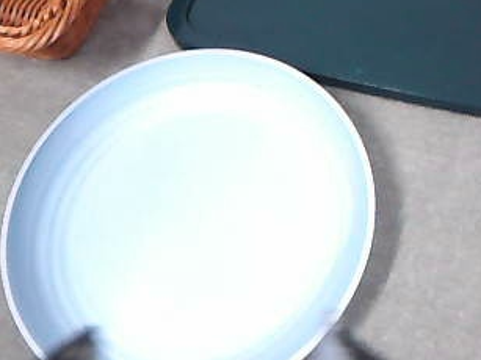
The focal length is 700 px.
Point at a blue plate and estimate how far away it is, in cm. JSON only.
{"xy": [187, 223], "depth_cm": 38.5}
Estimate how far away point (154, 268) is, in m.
0.379
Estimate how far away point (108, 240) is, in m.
0.394
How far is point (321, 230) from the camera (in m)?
0.363
